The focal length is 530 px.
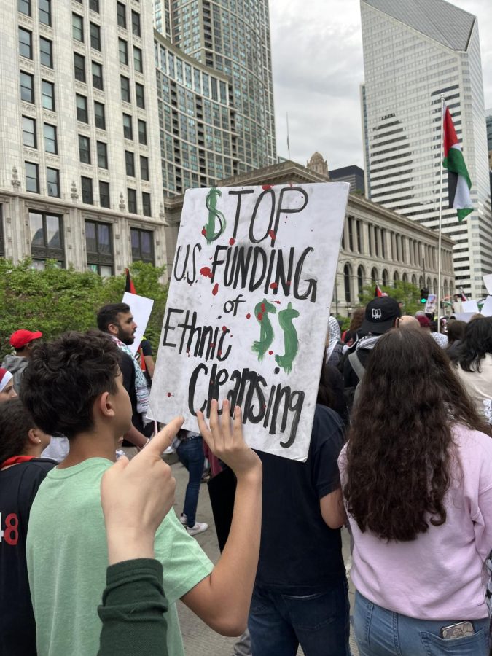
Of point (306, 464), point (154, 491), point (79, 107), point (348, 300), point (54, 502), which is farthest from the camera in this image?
point (348, 300)

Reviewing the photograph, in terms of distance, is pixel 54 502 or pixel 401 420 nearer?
pixel 54 502

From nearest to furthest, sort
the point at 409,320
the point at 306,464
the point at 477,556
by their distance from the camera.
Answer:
the point at 477,556 < the point at 306,464 < the point at 409,320

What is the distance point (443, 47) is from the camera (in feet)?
131

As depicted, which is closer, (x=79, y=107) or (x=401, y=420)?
(x=401, y=420)

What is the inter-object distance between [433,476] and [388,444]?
173 mm

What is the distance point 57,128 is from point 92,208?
5303mm

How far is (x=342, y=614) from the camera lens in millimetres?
2146

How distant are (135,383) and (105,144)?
36032 mm

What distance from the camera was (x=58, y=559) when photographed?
1339 mm

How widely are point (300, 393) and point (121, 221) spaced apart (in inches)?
1495

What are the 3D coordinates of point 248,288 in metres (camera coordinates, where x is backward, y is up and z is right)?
(-1.71, 0.13, 0.01)

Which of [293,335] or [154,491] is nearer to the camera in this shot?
[154,491]

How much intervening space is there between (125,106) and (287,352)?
135 ft

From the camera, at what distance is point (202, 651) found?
3.19 m

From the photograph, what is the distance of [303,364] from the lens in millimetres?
1529

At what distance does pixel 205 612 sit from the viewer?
4.09ft

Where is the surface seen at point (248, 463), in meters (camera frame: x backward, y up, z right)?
(-1.36, -0.35, 0.01)

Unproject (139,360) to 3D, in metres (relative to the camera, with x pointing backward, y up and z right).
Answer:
(-6.50, -0.40, -1.31)

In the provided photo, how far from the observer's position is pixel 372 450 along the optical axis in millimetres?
1801

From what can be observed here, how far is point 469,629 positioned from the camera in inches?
67.2

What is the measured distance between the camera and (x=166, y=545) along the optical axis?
4.18ft

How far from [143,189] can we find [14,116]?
34.5 feet
